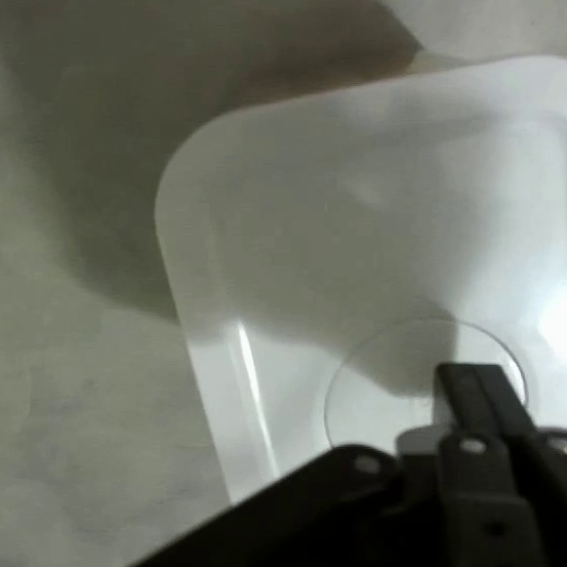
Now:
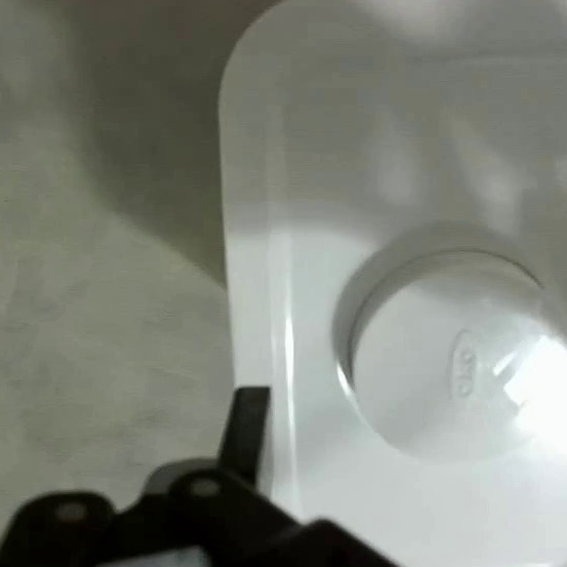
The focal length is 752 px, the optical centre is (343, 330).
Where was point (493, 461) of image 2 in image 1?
hidden
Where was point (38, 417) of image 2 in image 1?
[78, 509]
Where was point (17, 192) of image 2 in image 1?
[14, 309]
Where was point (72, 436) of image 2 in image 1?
[113, 520]
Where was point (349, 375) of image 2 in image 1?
hidden
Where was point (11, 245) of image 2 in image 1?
[19, 358]
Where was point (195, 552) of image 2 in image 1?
on the gripper
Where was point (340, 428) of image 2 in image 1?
hidden
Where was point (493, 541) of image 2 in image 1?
out of view
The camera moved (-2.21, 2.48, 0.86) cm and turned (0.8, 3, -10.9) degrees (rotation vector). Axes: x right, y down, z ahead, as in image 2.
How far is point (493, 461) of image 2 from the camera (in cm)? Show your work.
Match in image 1: hidden, so can't triangulate
Depth by eye ≈ 19.0 cm
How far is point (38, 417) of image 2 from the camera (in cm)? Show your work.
Match in image 1: (78, 509)
Lens distortion: small
With the camera's turn undone = (78, 509) rotated by (-0.8, -3, 10.9) degrees = (1, 465)
Shift in y = 465 − 417 = 48 px
Pixels from centre = 465 − 330 = 135 px
Depth = (focal length × move down − pixels from centre × move ahead) / shift = (752 × 2.48 − 135 × 0.86) / 48 = (1864.96 − 116.1) / 48 = 1748.86 / 48 = 36.4 cm
